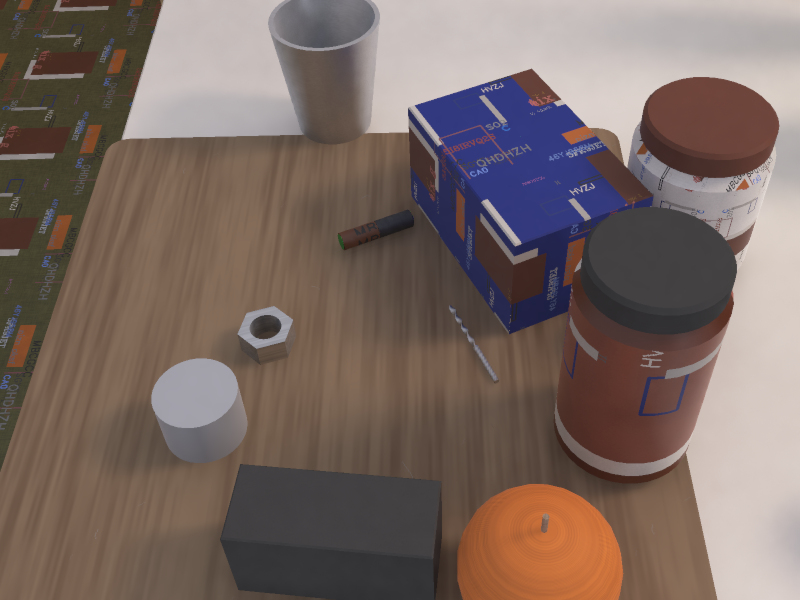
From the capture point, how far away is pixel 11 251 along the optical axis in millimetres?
1900

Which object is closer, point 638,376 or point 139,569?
point 638,376

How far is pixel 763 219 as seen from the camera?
0.57 metres

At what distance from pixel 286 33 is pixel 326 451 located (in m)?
0.28

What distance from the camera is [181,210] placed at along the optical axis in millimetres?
590

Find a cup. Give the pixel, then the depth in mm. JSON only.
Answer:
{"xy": [329, 73], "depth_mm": 576}

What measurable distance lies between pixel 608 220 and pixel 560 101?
0.532 ft

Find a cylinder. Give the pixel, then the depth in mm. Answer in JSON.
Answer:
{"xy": [200, 410], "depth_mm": 454}

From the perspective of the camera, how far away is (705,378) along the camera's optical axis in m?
0.40

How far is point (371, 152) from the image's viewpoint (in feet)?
2.03

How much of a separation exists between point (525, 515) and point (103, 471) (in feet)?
0.69

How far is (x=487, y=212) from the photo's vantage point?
484 millimetres

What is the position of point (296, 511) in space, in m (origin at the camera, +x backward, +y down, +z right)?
(-0.397, 0.086, -0.042)

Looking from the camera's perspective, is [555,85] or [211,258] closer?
[211,258]

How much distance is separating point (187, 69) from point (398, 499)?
409 mm

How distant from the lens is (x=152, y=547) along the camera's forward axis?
0.44 m

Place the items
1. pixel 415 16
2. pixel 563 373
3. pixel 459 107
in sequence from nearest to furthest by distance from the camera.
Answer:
pixel 563 373 < pixel 459 107 < pixel 415 16

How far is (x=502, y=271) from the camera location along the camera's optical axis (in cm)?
49.2

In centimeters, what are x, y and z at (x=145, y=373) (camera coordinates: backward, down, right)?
(-50.8, 3.8, -13.2)
